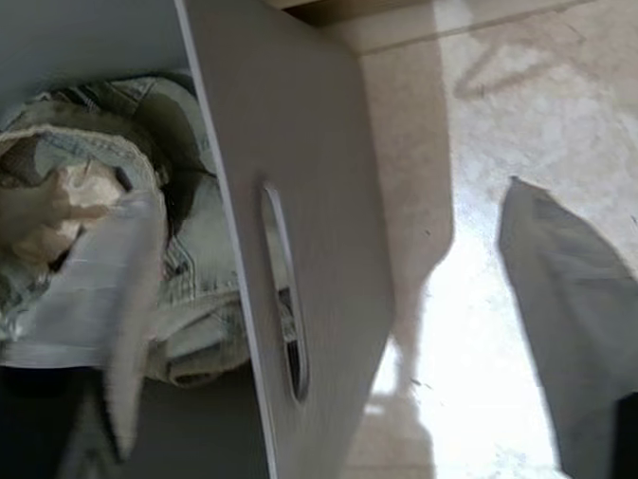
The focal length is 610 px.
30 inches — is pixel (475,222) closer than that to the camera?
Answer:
yep
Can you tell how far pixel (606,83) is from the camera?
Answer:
16.6 inches
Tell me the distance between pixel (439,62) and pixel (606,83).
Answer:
4.4 inches
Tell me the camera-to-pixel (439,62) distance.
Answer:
17.6 inches
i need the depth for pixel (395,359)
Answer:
20.0 inches
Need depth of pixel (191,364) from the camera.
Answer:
17.2 inches
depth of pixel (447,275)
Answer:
18.8 inches
